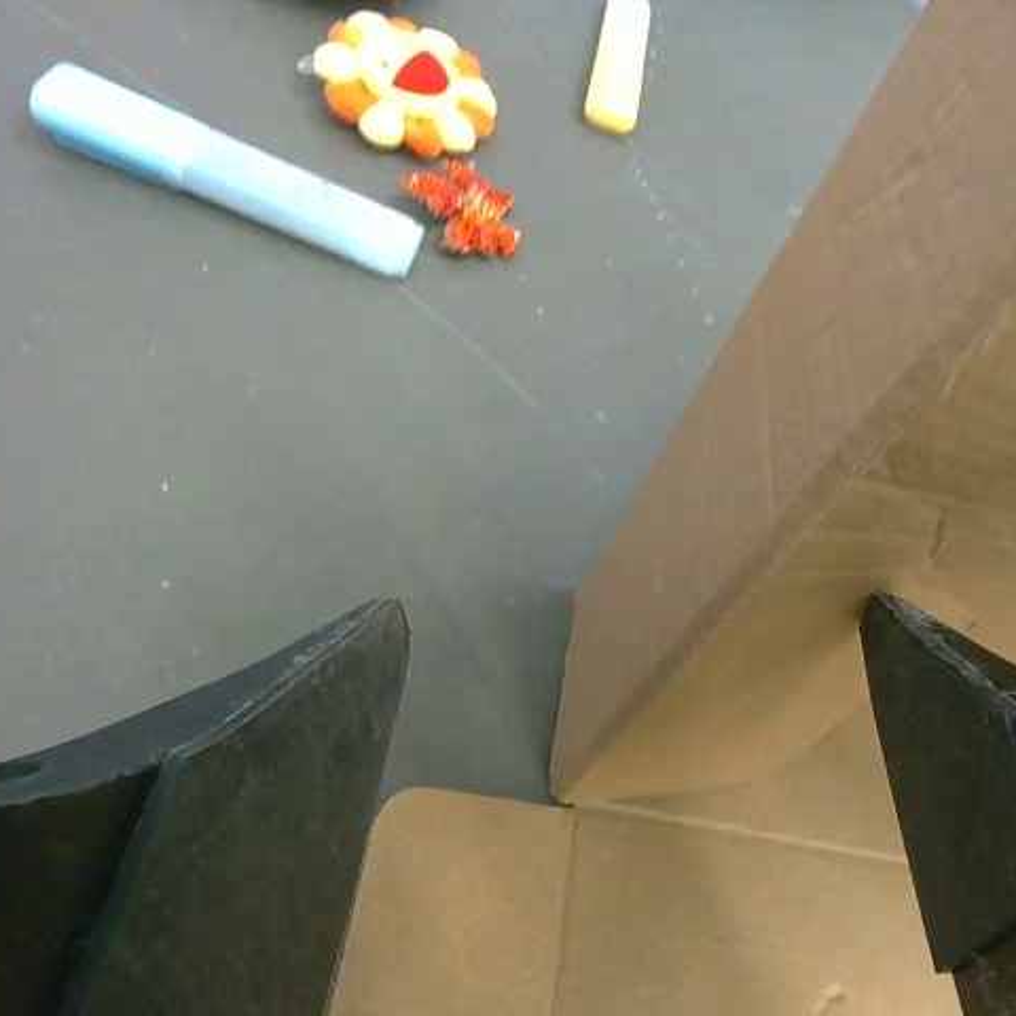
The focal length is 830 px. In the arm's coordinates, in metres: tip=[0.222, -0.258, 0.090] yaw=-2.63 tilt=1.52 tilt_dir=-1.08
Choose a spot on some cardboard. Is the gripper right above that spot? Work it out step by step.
Cardboard: pixel (1000, 382)
Where the gripper would land: (520, 760)
Error right in the picture ≈ 0.019 m
Error up in the picture ≈ -0.003 m
Picture right, in the arm's axes = (cos(yaw), sin(yaw)) = (cos(-2.63), sin(-2.63)) = (-0.872, -0.490)
Picture up, in the arm's axes = (-sin(yaw), cos(yaw)) = (0.490, -0.872)
Move = error right × picture right + error up × picture up = 0.019 × (-0.872, -0.490) + (-0.003) × (0.490, -0.872) = (-0.018, -0.007) m
Goal = tip + move = (0.222, -0.258) + (-0.018, -0.007) = (0.204, -0.265) m
Length of the move = √((-0.018)² + (-0.007)²) = 0.019 m
Lined up (within 0.02 m)? 0.019 < 0.02, so yes
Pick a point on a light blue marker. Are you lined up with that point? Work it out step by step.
Light blue marker: pixel (92, 115)
Where the gripper would land: (520, 760)
Error right in the picture ≈ -0.155 m
Error up in the picture ≈ 0.167 m
Picture right, in the arm's axes = (cos(yaw), sin(yaw)) = (cos(-2.63), sin(-2.63)) = (-0.872, -0.490)
Picture up, in the arm's axes = (-sin(yaw), cos(yaw)) = (0.490, -0.872)
Move = error right × picture right + error up × picture up = -0.155 × (-0.872, -0.490) + 0.167 × (0.490, -0.872) = (0.217, -0.070) m
Goal = tip + move = (0.222, -0.258) + (0.217, -0.070) = (0.439, -0.328) m
Length of the move = √(0.217² + (-0.070)²) = 0.228 m
Lined up (within 0.02 m)? 0.228 ≥ 0.02, so no
